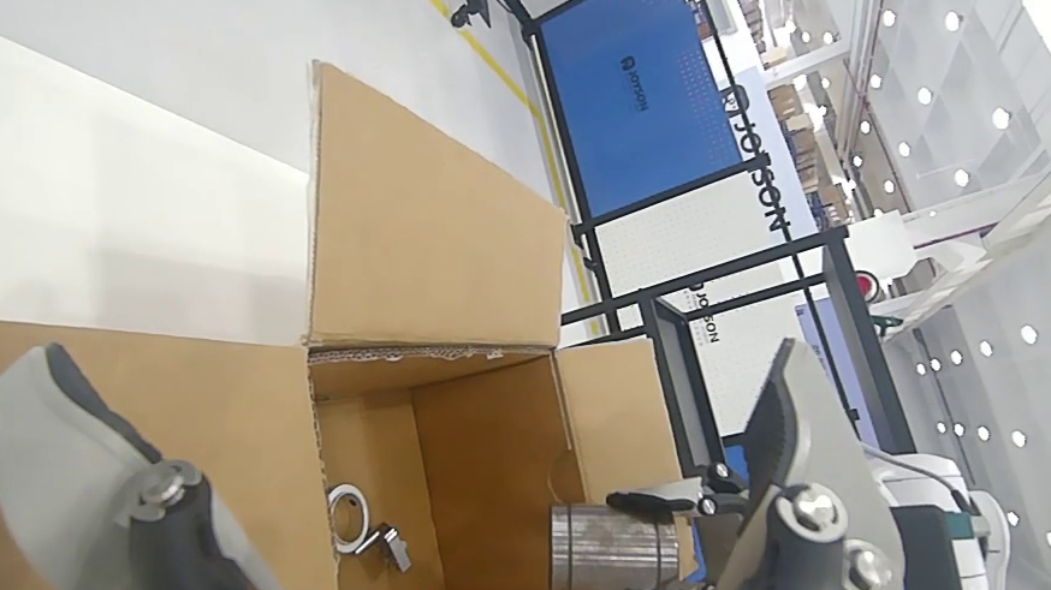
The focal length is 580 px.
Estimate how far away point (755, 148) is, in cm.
310.8
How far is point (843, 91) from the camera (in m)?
4.66
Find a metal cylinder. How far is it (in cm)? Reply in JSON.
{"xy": [600, 550], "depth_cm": 30.9}
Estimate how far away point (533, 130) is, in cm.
332.7
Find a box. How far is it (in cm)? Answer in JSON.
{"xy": [462, 250], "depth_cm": 35.9}
